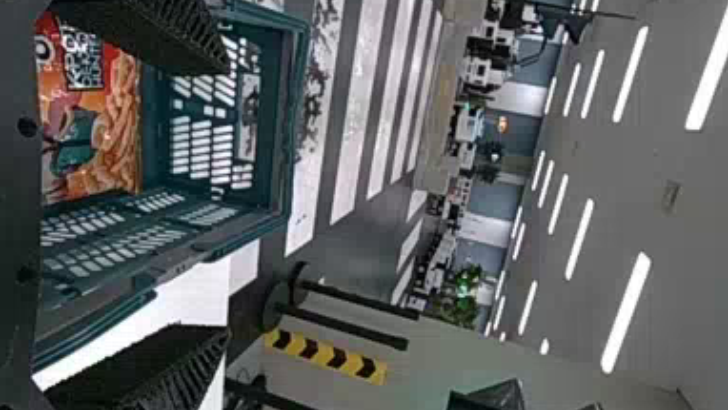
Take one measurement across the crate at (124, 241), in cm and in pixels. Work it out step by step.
True size ≈ 29.7 cm
Edge pixels: (74, 349), (300, 21)
Size in the image = √((300 − 74)² + (349 − 21)²) = 398 px
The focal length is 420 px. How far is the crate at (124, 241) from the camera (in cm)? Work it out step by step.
Distance from the camera = focal length × true size / size in the image = 420 × 29.7 / 398 = 31.3 cm
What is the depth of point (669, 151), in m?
3.837
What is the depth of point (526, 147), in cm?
1338.0
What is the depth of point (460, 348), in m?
2.885
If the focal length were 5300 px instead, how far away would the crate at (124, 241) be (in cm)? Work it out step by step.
Distance from the camera = focal length × true size / size in the image = 5300 × 29.7 / 398 = 395.5 cm
